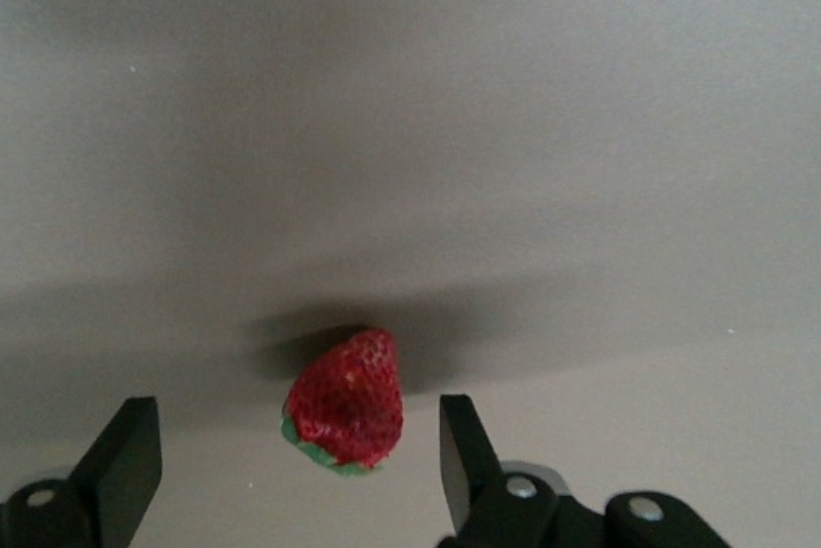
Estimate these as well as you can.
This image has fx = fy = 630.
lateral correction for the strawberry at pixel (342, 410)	Right.
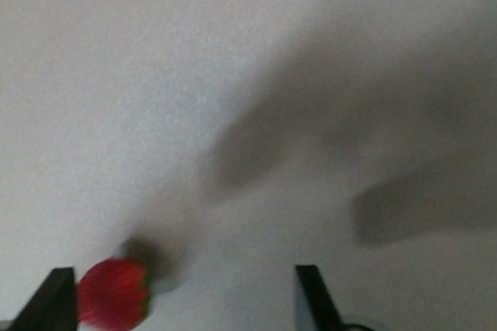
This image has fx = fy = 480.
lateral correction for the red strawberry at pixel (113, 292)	Left.
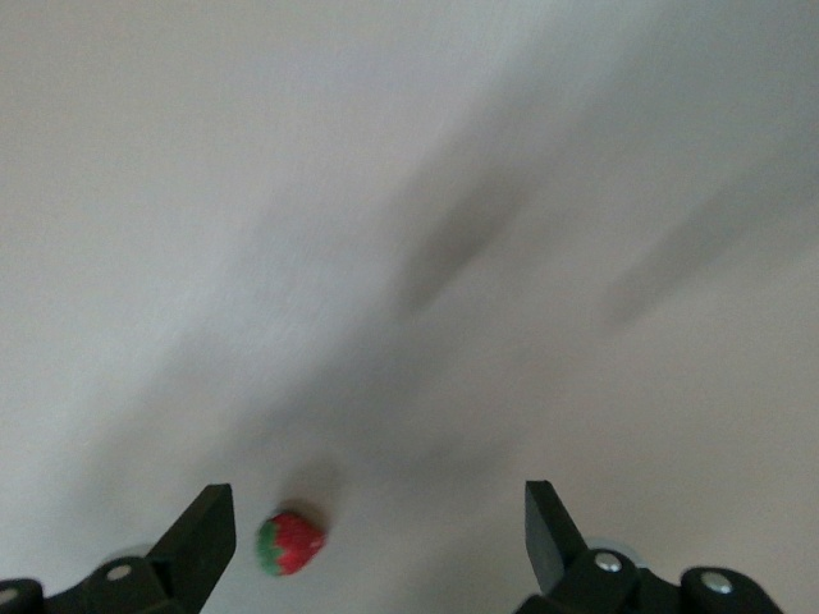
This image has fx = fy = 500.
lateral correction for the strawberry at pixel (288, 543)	Left.
